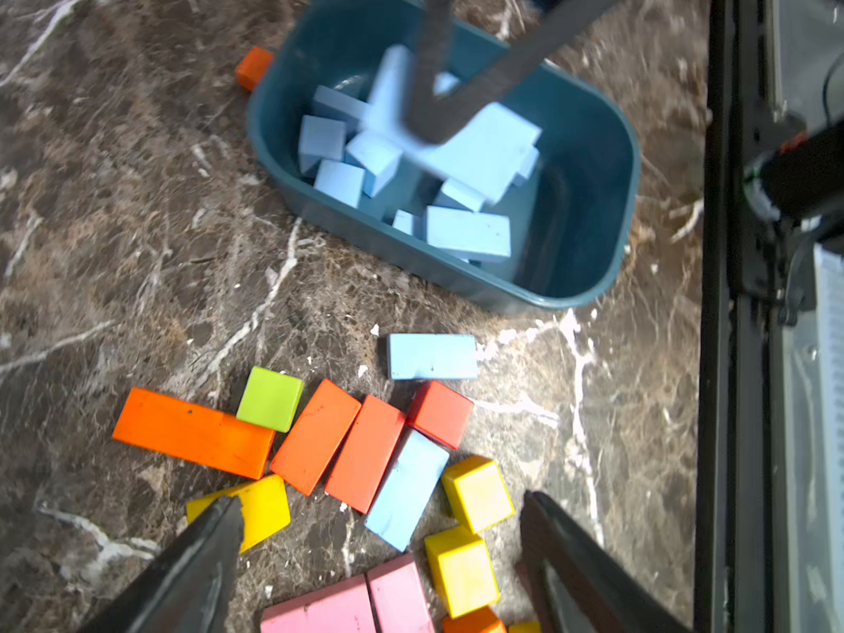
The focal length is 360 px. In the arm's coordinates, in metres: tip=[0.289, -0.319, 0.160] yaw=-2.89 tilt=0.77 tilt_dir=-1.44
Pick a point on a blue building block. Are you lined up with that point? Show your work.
Blue building block: pixel (410, 480)
Going straight down, the gripper lands at: (351, 461)
Error right in the picture ≈ 0.037 m
Error up in the picture ≈ -0.010 m
Picture right, in the arm's axes = (cos(yaw), sin(yaw)) = (cos(-2.89), sin(-2.89)) = (-0.969, -0.249)
Picture up, in the arm's axes = (-sin(yaw), cos(yaw)) = (0.249, -0.969)
Move = error right · picture right + error up · picture up = 0.037 · (-0.969, -0.249) + (-0.010) · (0.249, -0.969) = (-0.038, 0.000) m
Goal = tip + move = (0.289, -0.319) + (-0.038, 0.000) = (0.251, -0.319) m
Length of the move = √((-0.038)² + 0.000²) = 0.038 m
Lined up (within 0.02 m)? 0.038 ≥ 0.02, so no
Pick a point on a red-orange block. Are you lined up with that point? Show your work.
Red-orange block: pixel (189, 431)
Going straight down, the gripper lands at: (351, 461)
Error right in the picture ≈ -0.096 m
Error up in the picture ≈ 0.017 m
Picture right, in the arm's axes = (cos(yaw), sin(yaw)) = (cos(-2.89), sin(-2.89)) = (-0.969, -0.249)
Picture up, in the arm's axes = (-sin(yaw), cos(yaw)) = (0.249, -0.969)
Move = error right · picture right + error up · picture up = -0.096 · (-0.969, -0.249) + 0.017 · (0.249, -0.969) = (0.097, 0.007) m
Goal = tip + move = (0.289, -0.319) + (0.097, 0.007) = (0.386, -0.312) m
Length of the move = √(0.097² + 0.007²) = 0.097 m
Lined up (within 0.02 m)? 0.097 ≥ 0.02, so no
